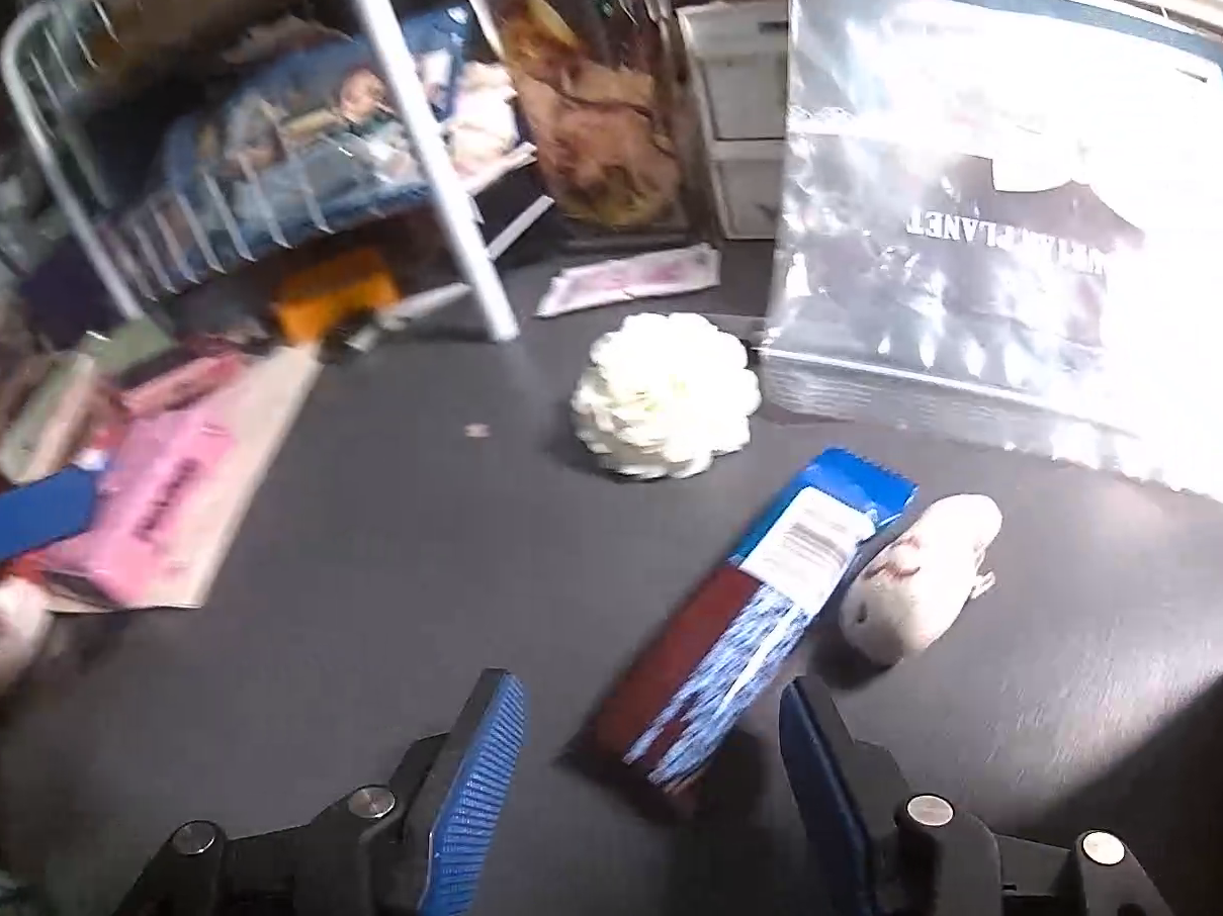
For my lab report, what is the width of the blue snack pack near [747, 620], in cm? Around 3 centimeters.
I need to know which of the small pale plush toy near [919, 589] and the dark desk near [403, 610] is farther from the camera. The dark desk.
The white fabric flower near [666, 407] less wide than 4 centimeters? No.
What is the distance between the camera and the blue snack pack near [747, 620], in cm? Around 14 centimeters.
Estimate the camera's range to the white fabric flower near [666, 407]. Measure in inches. Around 7 inches.
